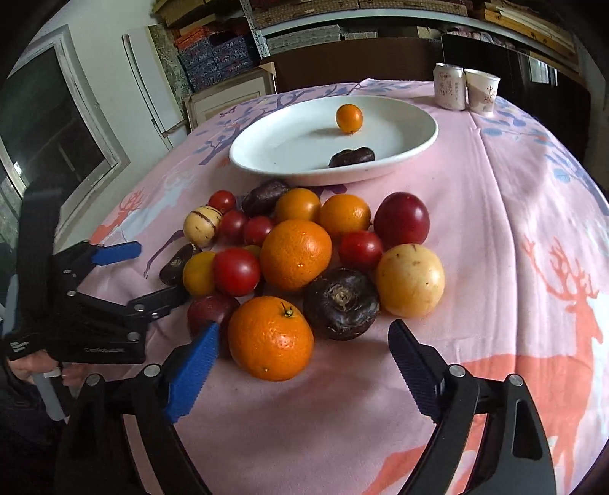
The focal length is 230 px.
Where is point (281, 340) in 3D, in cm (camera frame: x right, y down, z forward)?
(-1.1, 3.6, 10.1)

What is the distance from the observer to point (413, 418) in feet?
0.289

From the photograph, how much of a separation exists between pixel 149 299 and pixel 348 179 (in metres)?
0.181

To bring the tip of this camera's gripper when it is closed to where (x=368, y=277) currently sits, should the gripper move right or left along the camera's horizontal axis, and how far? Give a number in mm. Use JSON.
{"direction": "right", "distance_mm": 35}

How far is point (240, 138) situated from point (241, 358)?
0.927ft

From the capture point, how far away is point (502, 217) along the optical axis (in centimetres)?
14.7

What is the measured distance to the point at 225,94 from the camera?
1.062 meters

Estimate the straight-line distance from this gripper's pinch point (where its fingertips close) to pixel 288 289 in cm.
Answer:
2.3

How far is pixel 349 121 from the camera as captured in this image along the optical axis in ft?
0.854

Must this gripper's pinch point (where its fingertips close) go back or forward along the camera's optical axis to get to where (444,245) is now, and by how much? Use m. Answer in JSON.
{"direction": "forward", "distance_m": 0.020}

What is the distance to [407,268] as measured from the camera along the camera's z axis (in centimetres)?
11.4

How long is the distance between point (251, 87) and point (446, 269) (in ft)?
4.422

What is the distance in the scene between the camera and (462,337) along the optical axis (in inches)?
4.20

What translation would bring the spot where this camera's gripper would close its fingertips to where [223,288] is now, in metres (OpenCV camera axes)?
(-0.049, -0.019, 0.002)

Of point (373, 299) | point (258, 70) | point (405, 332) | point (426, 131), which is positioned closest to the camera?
point (405, 332)

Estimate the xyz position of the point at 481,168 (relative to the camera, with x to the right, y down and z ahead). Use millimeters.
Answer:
(194, -101, 192)

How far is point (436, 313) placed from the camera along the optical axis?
0.397 ft

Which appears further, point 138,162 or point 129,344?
point 138,162

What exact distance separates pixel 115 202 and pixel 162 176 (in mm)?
954

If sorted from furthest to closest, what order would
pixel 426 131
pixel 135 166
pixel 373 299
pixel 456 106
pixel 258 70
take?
1. pixel 135 166
2. pixel 258 70
3. pixel 456 106
4. pixel 426 131
5. pixel 373 299

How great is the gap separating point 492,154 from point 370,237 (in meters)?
0.237

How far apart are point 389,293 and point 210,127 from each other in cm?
61.4

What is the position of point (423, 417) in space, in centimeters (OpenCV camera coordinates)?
(5.8, 7.9, 8.7)

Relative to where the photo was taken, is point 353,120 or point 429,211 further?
point 353,120

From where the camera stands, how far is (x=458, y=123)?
26.5 centimetres

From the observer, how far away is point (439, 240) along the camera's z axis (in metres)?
0.154

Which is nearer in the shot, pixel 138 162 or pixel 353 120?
pixel 353 120
